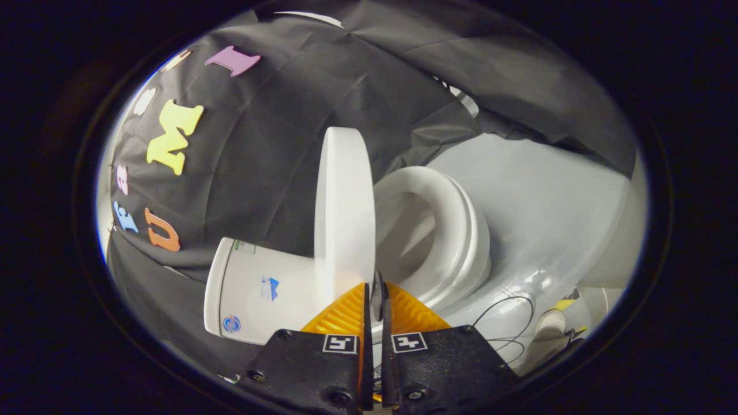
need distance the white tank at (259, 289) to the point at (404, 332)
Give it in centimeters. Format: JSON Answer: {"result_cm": 46.7}
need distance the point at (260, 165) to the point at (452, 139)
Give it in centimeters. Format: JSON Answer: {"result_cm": 104.8}
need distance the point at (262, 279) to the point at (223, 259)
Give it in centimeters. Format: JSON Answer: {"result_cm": 13.0}
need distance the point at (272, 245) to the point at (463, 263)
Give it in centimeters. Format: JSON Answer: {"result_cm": 115.0}
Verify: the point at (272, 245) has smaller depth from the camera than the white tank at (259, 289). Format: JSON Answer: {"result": false}
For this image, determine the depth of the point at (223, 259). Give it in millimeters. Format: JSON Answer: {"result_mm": 365}
